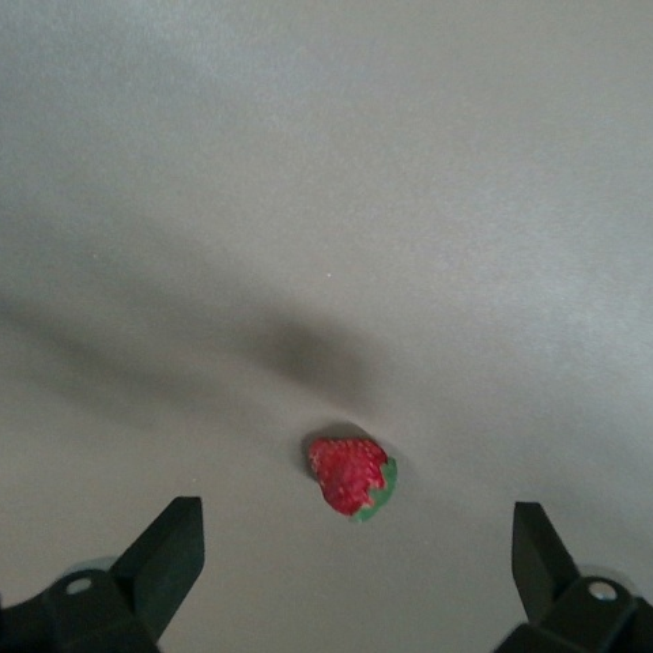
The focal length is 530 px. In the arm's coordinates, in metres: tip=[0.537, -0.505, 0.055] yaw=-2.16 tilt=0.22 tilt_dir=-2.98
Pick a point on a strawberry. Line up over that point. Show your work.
Strawberry: at (355, 472)
Going straight down, the gripper lands at: (348, 464)
Gap right in the picture ~ 0.002 m
Gap up in the picture ~ -0.003 m
Picture right, in the arm's axes = (cos(yaw), sin(yaw)) = (cos(-2.16), sin(-2.16)) = (-0.556, -0.831)
Picture up, in the arm's axes = (-sin(yaw), cos(yaw)) = (0.831, -0.556)
Move = gap right * picture right + gap up * picture up = 0.002 * (-0.556, -0.831) + (-0.003) * (0.831, -0.556) = (-0.004, 0.000) m
Target = tip + move = (0.537, -0.505) + (-0.004, 0.000) = (0.533, -0.505) m
Distance to move = sqrt((-0.004)**2 + 0.000**2) = 0.004 m
Lined up before moving (within 0.02 m)? 0.004 < 0.02, so yes
